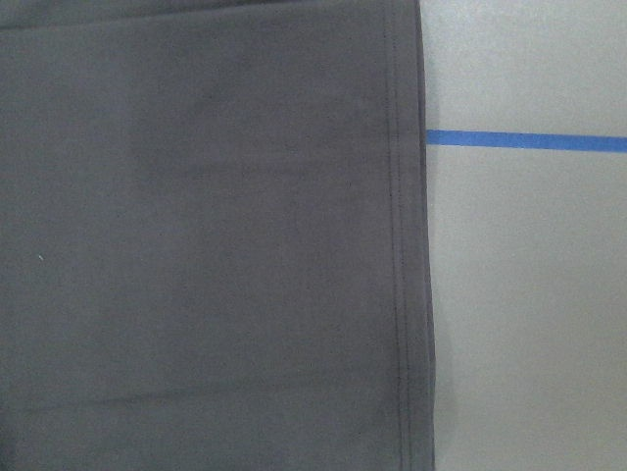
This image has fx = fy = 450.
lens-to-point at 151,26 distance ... 32.2 cm.
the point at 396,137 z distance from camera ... 30.5 cm.
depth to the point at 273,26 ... 31.2 cm.
